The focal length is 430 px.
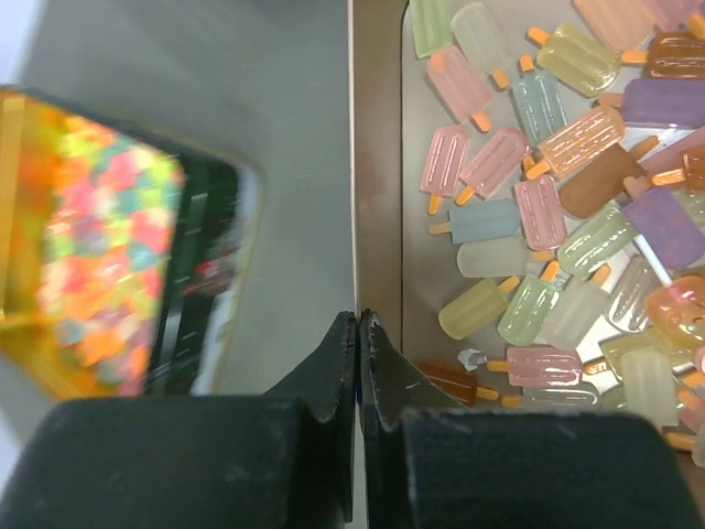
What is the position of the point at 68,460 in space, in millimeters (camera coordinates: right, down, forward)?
(-21, 14, 31)

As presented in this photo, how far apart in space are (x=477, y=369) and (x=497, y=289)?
0.115 feet

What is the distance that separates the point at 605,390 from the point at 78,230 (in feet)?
1.05

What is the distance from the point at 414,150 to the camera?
0.589ft

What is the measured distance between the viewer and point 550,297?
0.17 m

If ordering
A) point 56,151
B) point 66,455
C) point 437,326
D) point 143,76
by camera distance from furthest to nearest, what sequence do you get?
1. point 56,151
2. point 143,76
3. point 437,326
4. point 66,455

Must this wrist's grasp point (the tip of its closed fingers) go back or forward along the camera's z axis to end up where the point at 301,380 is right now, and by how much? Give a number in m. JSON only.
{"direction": "back", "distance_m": 0.063}

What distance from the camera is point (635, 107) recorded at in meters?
0.14

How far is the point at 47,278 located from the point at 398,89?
11.43 inches

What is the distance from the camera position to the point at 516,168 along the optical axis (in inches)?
6.50

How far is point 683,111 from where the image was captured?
0.459 ft

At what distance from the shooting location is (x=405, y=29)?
17.6 cm

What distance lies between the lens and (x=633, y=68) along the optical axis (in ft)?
0.48

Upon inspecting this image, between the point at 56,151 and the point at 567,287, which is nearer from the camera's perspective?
the point at 567,287

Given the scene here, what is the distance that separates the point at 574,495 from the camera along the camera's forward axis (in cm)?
2.9

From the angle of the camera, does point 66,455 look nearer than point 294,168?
Yes

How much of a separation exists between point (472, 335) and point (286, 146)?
0.436ft

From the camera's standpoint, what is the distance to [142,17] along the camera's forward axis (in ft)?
0.86

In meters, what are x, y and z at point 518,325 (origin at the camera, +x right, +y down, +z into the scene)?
(0.064, 0.024, 0.171)

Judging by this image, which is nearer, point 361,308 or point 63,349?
point 361,308

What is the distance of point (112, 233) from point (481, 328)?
23.7 centimetres

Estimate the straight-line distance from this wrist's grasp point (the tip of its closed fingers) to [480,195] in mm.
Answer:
71

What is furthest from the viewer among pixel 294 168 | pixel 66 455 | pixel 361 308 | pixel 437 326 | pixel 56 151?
pixel 56 151

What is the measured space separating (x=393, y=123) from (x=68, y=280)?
0.862 ft

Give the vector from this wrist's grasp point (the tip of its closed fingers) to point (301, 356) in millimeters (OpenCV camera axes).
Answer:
(-32, 31, 87)

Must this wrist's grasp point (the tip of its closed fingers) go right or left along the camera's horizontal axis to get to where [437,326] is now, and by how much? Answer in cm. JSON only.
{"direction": "right", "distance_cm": 3.3}

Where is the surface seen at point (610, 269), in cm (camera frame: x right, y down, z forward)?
(9.2, 0.2, 15.6)
